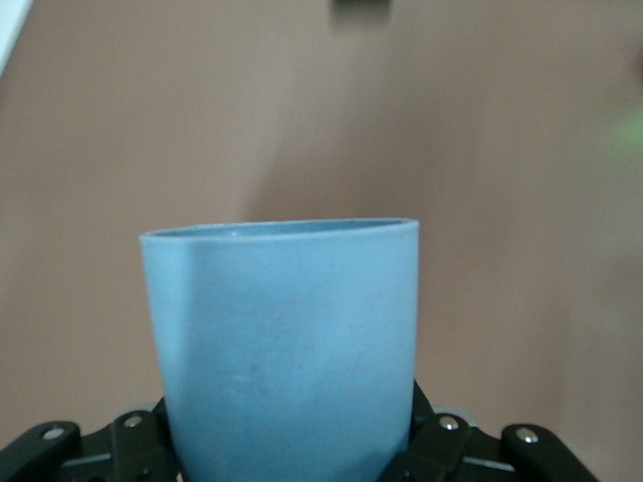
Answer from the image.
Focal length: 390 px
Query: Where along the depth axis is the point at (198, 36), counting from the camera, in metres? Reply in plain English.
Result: The point at (198, 36) lies at roughly 0.556 m from the camera.
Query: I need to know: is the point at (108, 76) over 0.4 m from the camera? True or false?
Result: true
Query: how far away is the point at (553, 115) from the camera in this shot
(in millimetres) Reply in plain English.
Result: The distance from the camera to the point at (553, 115) is 585 mm.
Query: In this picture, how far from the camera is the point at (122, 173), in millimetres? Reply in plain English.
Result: In camera coordinates, the point at (122, 173) has a depth of 518 mm.
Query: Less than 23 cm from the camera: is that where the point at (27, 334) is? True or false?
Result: false
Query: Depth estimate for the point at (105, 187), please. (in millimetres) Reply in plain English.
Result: The range from the camera to the point at (105, 187) is 513 mm.
